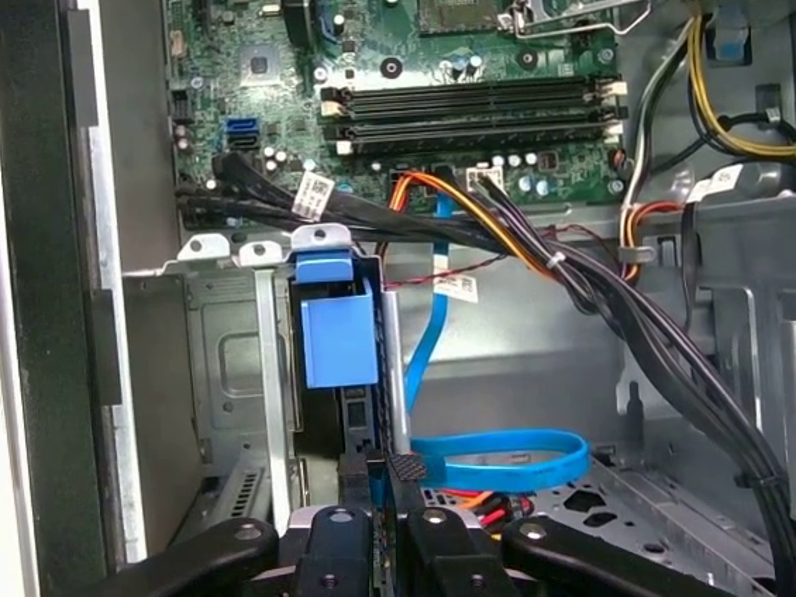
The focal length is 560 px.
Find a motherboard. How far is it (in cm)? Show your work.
Pixel: (355, 54)
Edges: (168, 63), (616, 63)
Span in the image = 616 − 168 = 448 px
Real span ≈ 24.7 cm
Distance = focal length × real span / span in the image = 560 × 24.7 / 448 = 30.9 cm
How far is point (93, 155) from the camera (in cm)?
15.3
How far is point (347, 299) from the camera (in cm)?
16.5
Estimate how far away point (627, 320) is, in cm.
22.7
